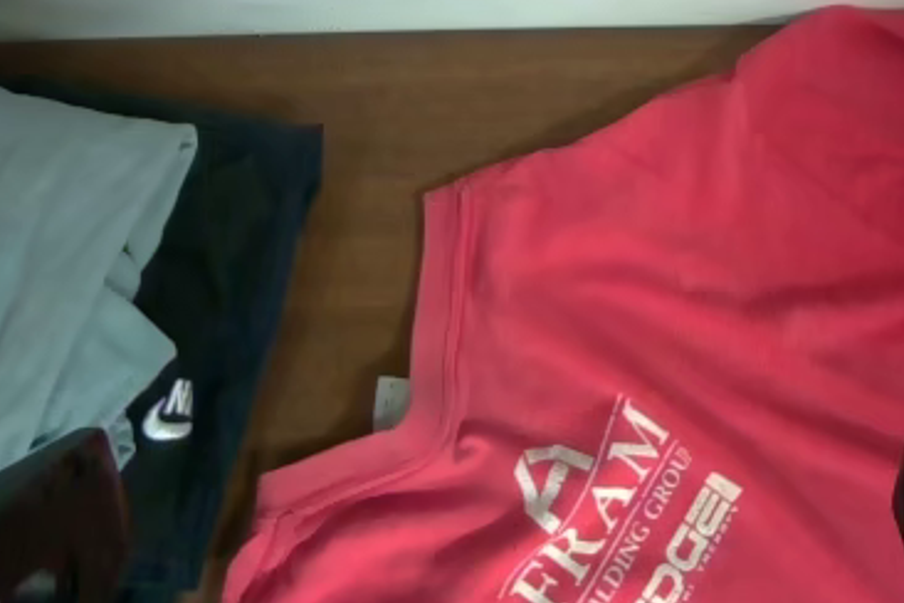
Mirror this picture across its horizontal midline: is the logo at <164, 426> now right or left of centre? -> Left.
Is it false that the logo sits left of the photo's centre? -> No.
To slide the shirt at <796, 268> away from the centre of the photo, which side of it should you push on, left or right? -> Left.
